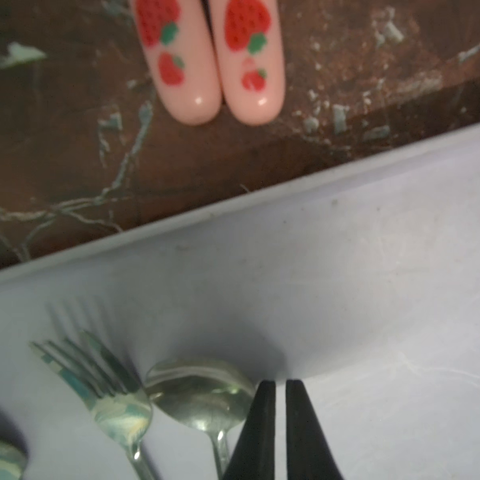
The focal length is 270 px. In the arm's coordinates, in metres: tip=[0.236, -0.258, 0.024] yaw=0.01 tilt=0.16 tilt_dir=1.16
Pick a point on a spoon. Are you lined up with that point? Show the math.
Spoon: pixel (199, 395)
Spot straight below the gripper: (278, 374)
Error right in the image: about -0.028 m
Error up in the image: about 0.001 m
Image right, in the arm's axes = (cos(yaw), sin(yaw)) = (cos(0.01), sin(0.01)) = (1.000, 0.010)
Image up, in the arm's axes = (-sin(yaw), cos(yaw)) = (-0.010, 1.000)
Move = error right * image right + error up * image up = -0.028 * (1.000, 0.010) + 0.001 * (-0.010, 1.000) = (-0.028, 0.001) m
New position = tip + move = (0.236, -0.258) + (-0.028, 0.001) = (0.208, -0.257) m
Distance to move = sqrt((-0.028)^2 + 0.001^2) = 0.028 m
Lined up (within 0.02 m)? 0.028 >= 0.02, so no
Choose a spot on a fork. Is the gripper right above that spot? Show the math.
Fork: pixel (95, 375)
Spot straight below the gripper: (278, 374)
Error right in the image: about -0.066 m
Error up in the image: about 0.005 m
Image right, in the arm's axes = (cos(yaw), sin(yaw)) = (cos(0.01), sin(0.01)) = (1.000, 0.010)
Image up, in the arm's axes = (-sin(yaw), cos(yaw)) = (-0.010, 1.000)
Move = error right * image right + error up * image up = -0.066 * (1.000, 0.010) + 0.005 * (-0.010, 1.000) = (-0.066, 0.004) m
New position = tip + move = (0.236, -0.258) + (-0.066, 0.004) = (0.170, -0.254) m
Distance to move = sqrt((-0.066)^2 + 0.004^2) = 0.066 m
Lined up (within 0.02 m)? 0.066 >= 0.02, so no
